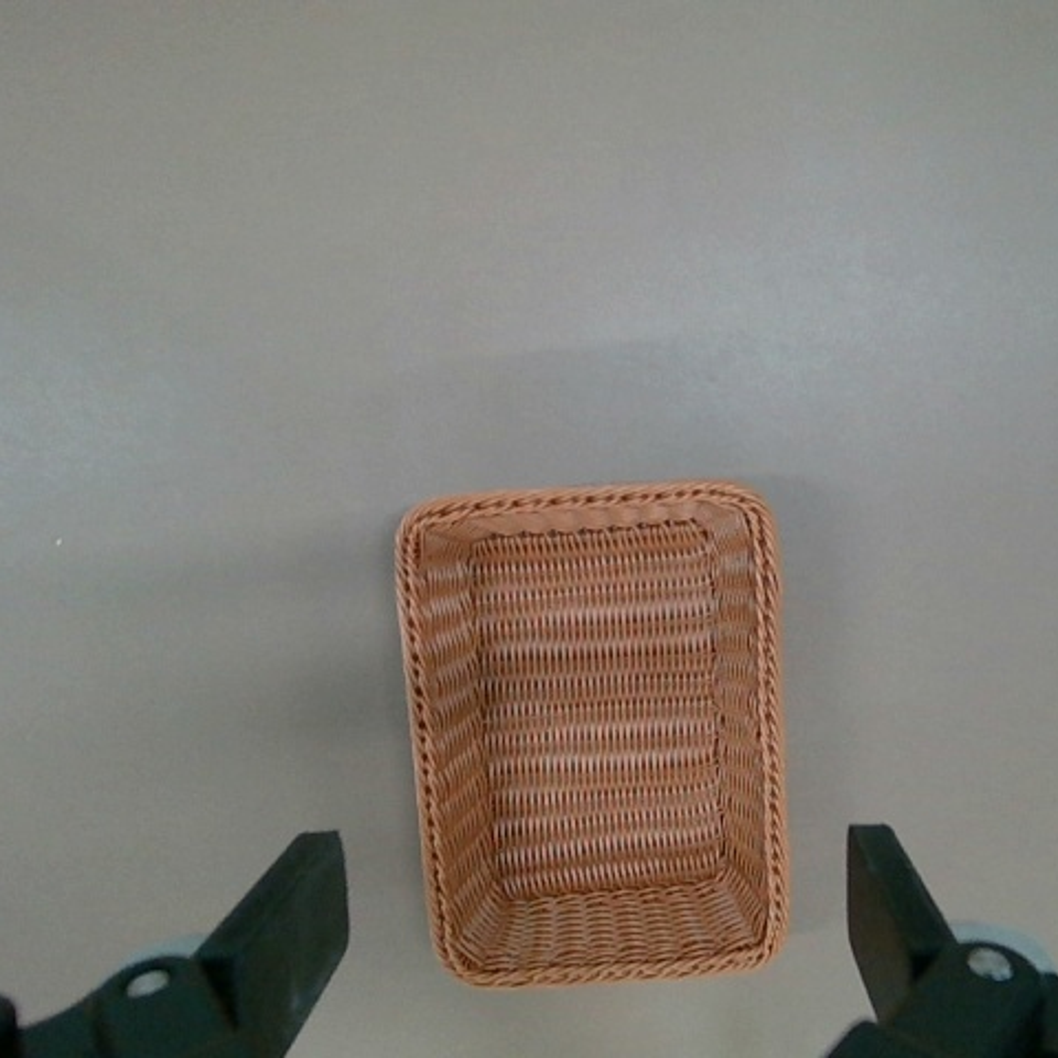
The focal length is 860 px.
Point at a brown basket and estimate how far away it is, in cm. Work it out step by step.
Position in the image: (591, 629)
Endpoints: (582, 490), (607, 979)
Size in the image = sqrt((607 - 582)**2 + (979 - 490)**2) = 490 px
True size ~ 33.8 cm
Depth = focal length * true size / size in the image = 860 * 33.8 / 490 = 59.3 cm
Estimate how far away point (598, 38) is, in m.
0.564
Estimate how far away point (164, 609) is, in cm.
61.0
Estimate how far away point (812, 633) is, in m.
0.616
